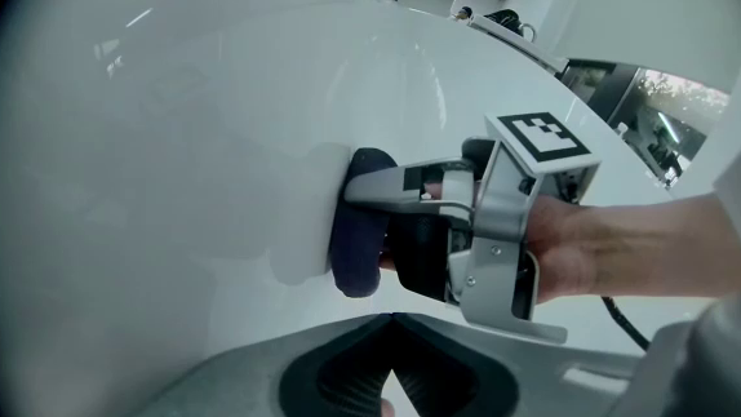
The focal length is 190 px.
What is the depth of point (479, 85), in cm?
59.4
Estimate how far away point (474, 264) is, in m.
0.10
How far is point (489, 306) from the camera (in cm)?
9.5
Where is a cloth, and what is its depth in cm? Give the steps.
Position in the image: (355, 256)
Endpoints: (333, 218), (388, 227)
Size in pixels = sqrt((388 - 333)**2 + (227 - 218)**2) = 56 px
Actual size ~ 5.0 cm
Distance = focal length * actual size / size in pixels = 190 * 5.0 / 56 = 17.0 cm
